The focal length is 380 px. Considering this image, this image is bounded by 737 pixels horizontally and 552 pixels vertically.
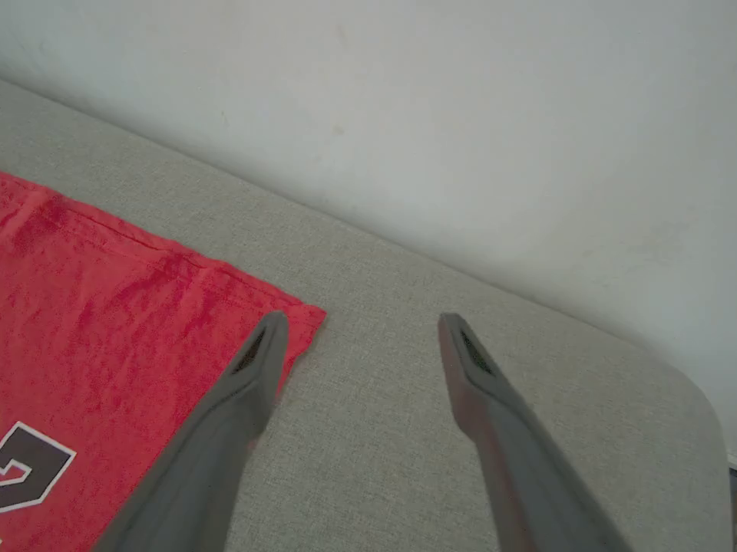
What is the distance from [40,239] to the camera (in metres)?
0.299

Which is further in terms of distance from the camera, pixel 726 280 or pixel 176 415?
pixel 726 280

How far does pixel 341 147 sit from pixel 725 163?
30.4cm

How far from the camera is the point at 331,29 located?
10.52 inches

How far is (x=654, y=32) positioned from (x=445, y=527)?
33.4 centimetres

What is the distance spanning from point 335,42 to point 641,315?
1.456 feet

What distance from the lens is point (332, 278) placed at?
340 mm

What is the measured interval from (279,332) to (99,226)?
0.304 m

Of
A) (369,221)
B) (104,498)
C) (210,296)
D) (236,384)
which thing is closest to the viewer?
(236,384)

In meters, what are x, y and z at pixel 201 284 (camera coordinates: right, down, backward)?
(-0.137, 0.008, -0.309)

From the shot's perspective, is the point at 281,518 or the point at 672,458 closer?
the point at 281,518

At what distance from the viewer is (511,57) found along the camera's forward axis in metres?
0.244

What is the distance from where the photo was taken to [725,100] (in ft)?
0.726

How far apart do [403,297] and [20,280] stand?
1.005 feet

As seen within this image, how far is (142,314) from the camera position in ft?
0.942

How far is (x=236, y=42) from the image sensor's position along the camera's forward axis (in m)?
0.302

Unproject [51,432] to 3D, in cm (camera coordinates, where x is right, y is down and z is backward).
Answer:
(-20.6, 10.2, -23.8)

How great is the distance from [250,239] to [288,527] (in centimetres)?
22.8

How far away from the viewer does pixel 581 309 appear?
467mm

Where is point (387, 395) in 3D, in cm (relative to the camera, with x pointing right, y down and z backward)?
(1.5, 9.3, -29.5)

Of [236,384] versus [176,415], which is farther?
[176,415]

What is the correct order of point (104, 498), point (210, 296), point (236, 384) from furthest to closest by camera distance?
point (210, 296) > point (104, 498) > point (236, 384)

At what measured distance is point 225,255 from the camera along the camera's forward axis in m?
0.329
